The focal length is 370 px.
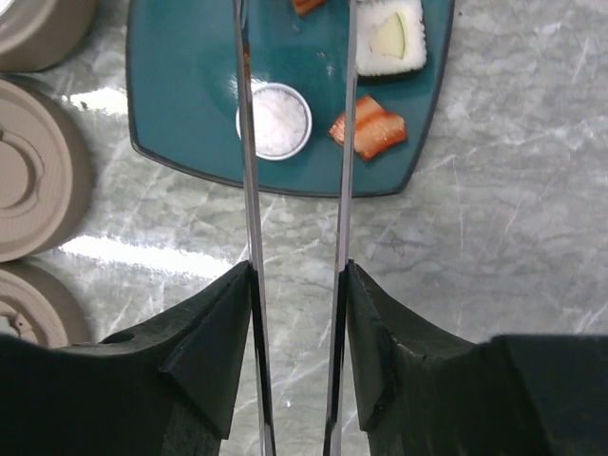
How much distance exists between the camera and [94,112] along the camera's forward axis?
0.792ft

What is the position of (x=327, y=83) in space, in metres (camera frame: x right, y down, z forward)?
(0.010, -0.087, 0.228)

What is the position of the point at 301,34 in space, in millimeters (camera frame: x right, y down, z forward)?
(-6, -116, 224)

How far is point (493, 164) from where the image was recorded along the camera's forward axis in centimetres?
24.7

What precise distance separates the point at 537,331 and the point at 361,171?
0.171 metres

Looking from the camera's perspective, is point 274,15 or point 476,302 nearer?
point 274,15

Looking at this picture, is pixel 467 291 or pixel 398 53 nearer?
pixel 398 53

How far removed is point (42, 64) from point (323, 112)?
17.3 centimetres

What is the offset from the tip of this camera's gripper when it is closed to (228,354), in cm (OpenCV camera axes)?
(-1.9, 1.9, -4.1)

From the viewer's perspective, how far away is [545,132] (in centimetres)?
24.5

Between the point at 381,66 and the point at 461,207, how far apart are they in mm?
107

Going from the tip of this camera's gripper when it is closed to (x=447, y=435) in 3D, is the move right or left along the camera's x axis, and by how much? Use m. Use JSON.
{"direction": "right", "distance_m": 0.022}

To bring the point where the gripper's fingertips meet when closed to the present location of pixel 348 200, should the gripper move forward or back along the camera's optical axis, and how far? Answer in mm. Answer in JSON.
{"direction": "forward", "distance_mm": 83}

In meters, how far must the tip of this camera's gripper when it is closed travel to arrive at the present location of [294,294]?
0.111

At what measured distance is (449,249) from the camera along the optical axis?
25.3 cm

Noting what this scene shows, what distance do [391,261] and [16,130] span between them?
254 mm

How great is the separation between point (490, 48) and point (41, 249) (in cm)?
31.8

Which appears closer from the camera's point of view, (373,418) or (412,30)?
(373,418)

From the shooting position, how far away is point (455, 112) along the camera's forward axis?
243 mm

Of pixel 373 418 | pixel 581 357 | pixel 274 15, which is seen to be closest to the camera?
pixel 581 357

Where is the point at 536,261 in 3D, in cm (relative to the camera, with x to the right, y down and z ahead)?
(15.5, 2.5, 25.5)

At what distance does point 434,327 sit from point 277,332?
0.189 meters

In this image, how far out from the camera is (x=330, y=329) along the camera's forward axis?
259 mm

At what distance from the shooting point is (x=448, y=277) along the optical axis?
25.6cm

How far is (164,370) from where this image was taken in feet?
0.206

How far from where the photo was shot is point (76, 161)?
232 mm

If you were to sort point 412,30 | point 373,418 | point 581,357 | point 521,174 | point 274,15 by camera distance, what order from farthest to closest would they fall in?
point 521,174 → point 274,15 → point 412,30 → point 373,418 → point 581,357
